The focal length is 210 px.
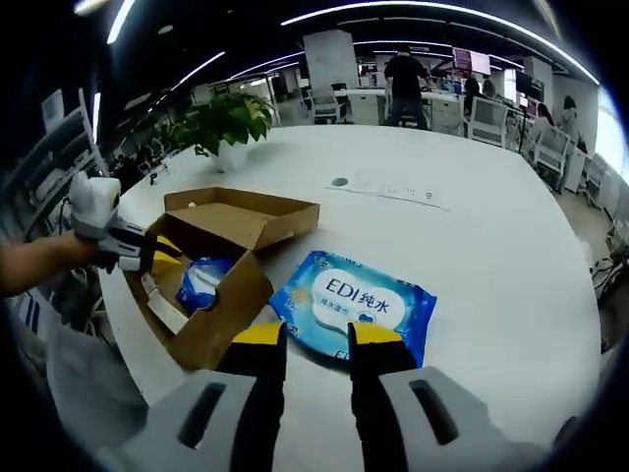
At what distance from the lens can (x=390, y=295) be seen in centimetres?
21.5

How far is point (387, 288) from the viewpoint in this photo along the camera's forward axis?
0.222 meters

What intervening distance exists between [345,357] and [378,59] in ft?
20.558

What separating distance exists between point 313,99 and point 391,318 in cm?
354.6

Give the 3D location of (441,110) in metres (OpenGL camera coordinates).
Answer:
(1.662, 1.598, -1.995)

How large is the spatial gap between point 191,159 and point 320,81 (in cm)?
495.8

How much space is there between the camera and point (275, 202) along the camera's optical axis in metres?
0.392

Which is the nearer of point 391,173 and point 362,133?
point 391,173

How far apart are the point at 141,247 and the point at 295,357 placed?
251 millimetres

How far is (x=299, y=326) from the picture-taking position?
0.676 ft

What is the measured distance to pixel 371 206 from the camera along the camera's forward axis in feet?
1.313

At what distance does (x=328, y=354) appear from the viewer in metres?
0.180

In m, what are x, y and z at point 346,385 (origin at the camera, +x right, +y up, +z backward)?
(0.034, -0.165, -0.176)

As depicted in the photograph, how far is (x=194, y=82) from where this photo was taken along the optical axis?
4.367m

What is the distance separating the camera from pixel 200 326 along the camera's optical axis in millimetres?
176

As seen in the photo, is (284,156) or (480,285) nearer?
(480,285)

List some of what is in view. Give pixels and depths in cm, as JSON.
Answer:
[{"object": "potted plant", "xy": [227, 120], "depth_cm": 56.0}]

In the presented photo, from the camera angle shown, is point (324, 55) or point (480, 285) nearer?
point (480, 285)
